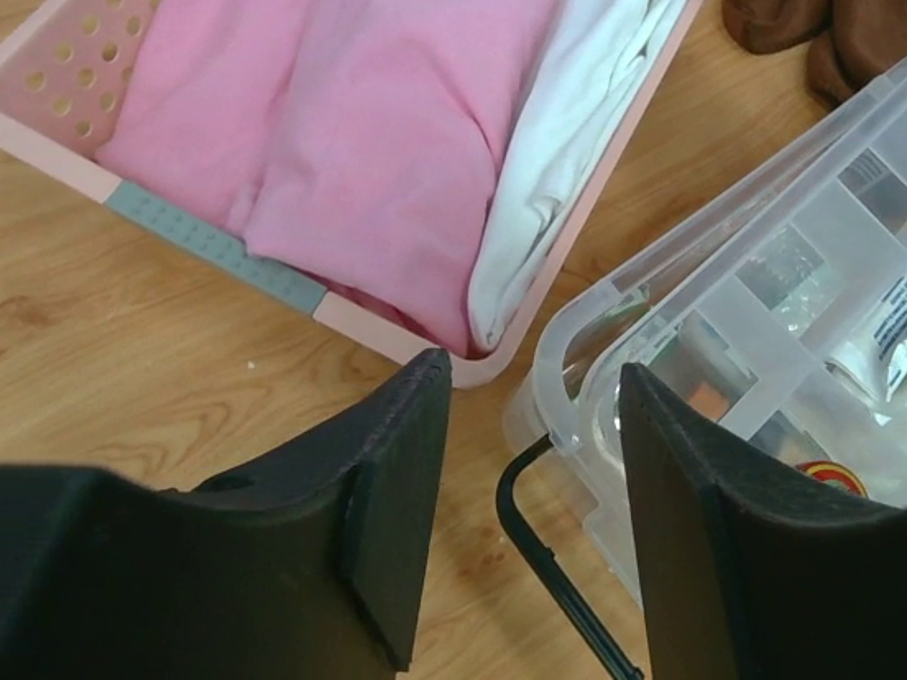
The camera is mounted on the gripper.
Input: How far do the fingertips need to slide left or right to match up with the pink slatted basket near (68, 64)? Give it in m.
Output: The side-to-side move that centers the gripper on the pink slatted basket near (68, 64) is 0.182 metres left.
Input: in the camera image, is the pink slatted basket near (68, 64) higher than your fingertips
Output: Yes.
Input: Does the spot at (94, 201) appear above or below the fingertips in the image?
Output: The spot at (94, 201) appears above the fingertips in the image.
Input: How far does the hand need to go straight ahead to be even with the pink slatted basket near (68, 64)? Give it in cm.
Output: The forward distance from the fingertips along the approach axis to the pink slatted basket near (68, 64) is 13.7 centimetres.
